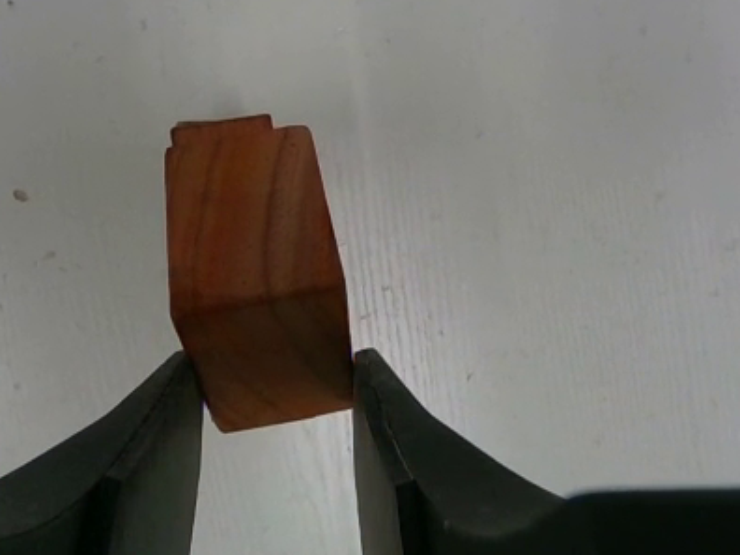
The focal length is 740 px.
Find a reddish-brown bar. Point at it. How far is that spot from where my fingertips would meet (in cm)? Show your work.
Where the fingertips would meet: at (278, 368), depth ≈ 14.9 cm
Reddish-brown bar: at (256, 286), depth ≈ 13.6 cm
Forward = object depth - fingertip depth = 13.6 - 14.9 = -1.3 cm
Right of the fingertips ≈ -0.4 cm
Down from the fingertips ≈ -1.7 cm
Distance = √(forward² + right² + down²) = √((-1.3)² + (-0.4)² + (-1.7)²) = 2.2 cm
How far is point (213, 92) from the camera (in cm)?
28.0
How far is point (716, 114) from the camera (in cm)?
30.2
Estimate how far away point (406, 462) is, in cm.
8.9
